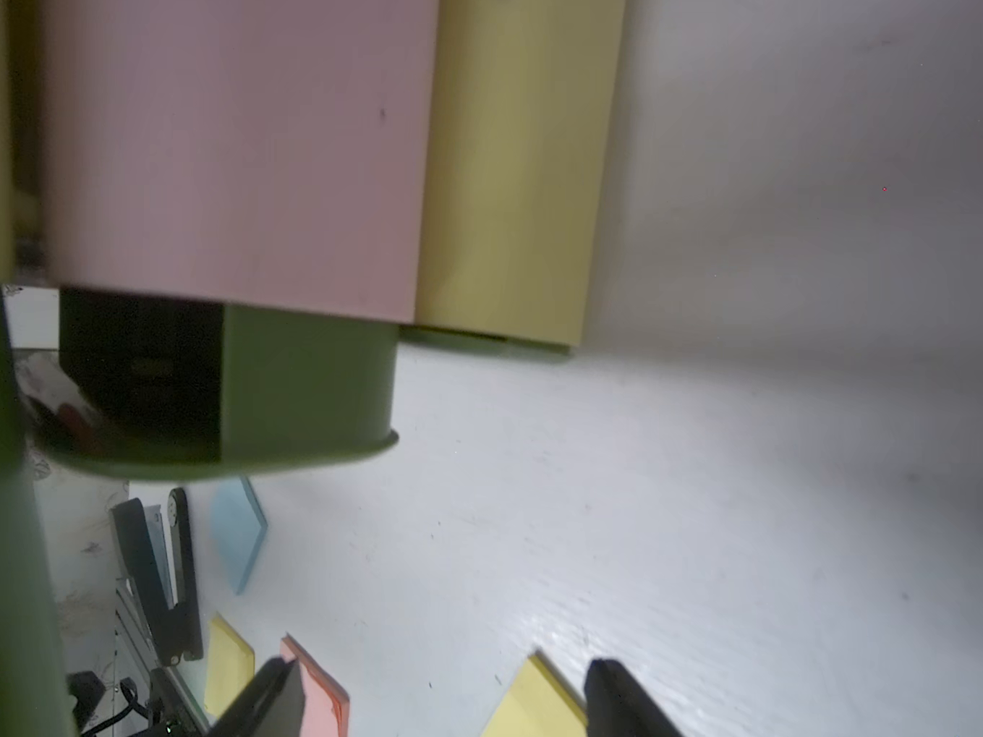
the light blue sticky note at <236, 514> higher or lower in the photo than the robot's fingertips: Higher.
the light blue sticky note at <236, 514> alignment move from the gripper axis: Left by 0.15 meters, down by 0.15 meters.
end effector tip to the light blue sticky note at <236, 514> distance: 0.32 meters.
